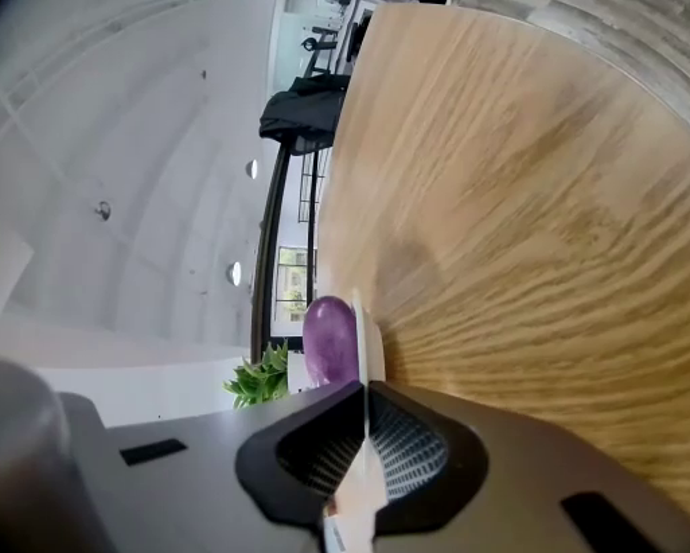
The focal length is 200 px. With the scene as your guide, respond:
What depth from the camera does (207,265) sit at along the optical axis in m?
4.503

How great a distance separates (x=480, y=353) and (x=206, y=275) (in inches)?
218.58

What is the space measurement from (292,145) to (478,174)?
133.5 cm

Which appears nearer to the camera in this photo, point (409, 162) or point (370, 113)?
point (409, 162)

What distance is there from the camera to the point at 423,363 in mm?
106

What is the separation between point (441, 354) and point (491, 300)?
1.63 inches

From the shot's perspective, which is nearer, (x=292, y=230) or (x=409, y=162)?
(x=409, y=162)

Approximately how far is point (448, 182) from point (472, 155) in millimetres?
19

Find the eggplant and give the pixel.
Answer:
[328, 338]

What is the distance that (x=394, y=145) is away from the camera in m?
0.151

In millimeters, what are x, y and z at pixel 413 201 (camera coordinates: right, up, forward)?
(44, 49, 123)

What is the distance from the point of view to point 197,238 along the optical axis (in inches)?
159.74

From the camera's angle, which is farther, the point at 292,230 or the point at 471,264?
the point at 292,230

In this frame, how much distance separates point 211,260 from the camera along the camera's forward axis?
4.650 m

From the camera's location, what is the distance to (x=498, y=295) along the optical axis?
0.202ft

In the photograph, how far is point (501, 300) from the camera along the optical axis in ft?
0.197

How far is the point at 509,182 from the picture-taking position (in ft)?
0.181

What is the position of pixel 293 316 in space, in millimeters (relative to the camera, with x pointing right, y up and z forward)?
(-1812, -1411, 7032)
